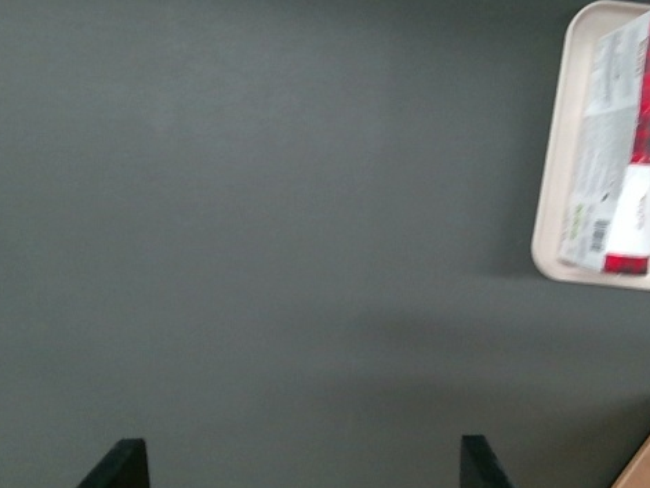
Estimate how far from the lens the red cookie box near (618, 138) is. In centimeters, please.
About 46.4 centimeters.
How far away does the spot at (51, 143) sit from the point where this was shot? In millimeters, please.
About 531 millimeters.
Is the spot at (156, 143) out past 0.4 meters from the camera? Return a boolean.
True
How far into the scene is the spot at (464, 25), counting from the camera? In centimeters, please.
About 51.3 centimeters.
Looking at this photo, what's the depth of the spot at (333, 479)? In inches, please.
About 22.3 inches.
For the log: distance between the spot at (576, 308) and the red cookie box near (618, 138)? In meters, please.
About 0.177 meters.
